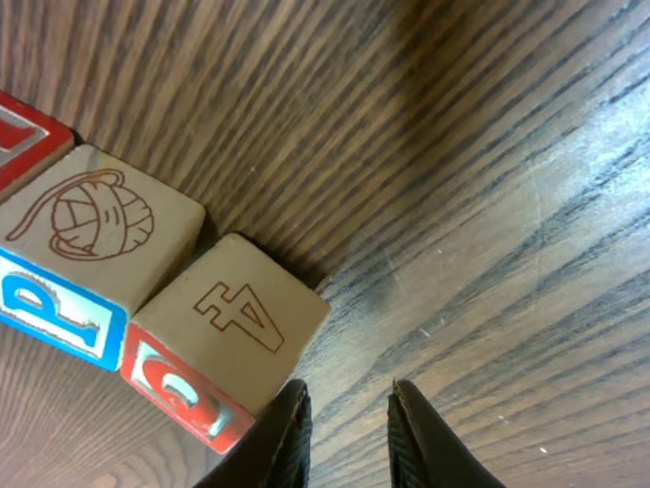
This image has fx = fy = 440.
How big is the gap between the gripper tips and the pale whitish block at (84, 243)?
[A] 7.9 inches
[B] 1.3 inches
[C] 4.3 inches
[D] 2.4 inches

D

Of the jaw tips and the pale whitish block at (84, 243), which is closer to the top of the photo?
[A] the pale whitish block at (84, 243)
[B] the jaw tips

A

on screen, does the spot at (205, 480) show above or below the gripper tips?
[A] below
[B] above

A

